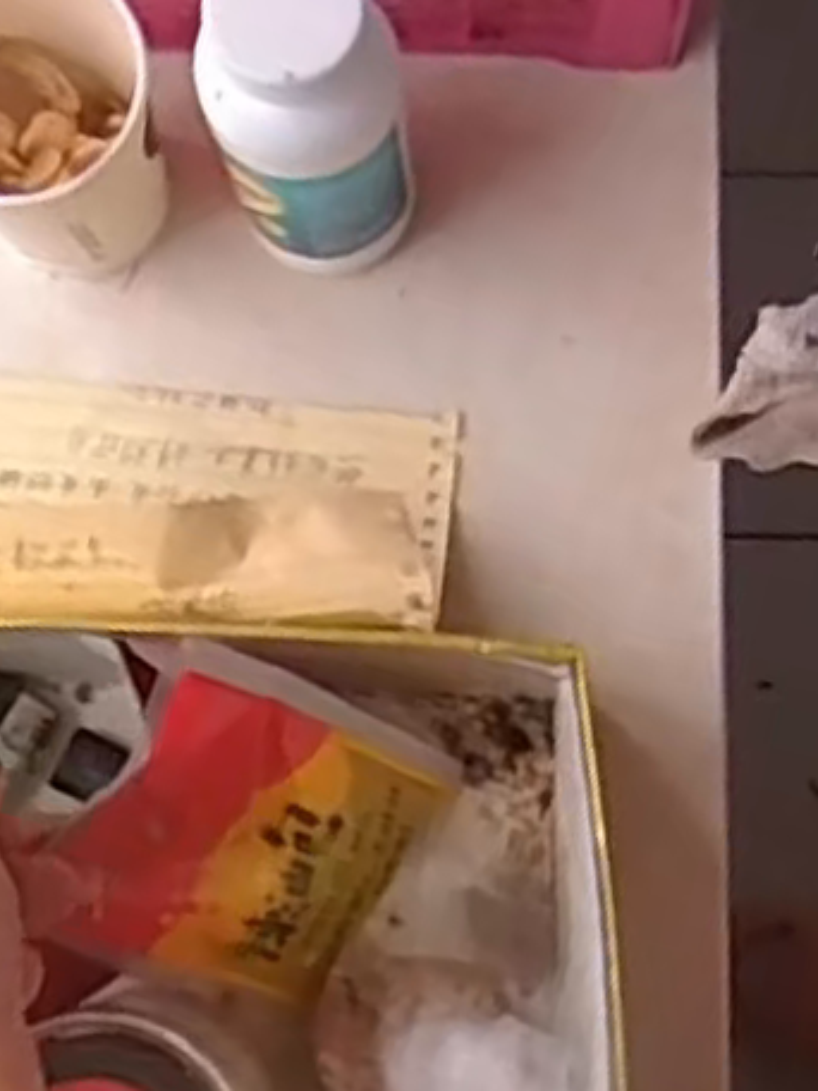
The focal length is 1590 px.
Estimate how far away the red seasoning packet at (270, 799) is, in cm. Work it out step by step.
Opposite edges: (133, 642), (455, 794)
Actual size: about 9.1 cm
Size in the image = sqrt((455 - 133)^2 + (794 - 642)^2) = 356 px
Distance from the camera = focal length * actual size / size in the image = 1590 * 9.1 / 356 = 40.6 cm
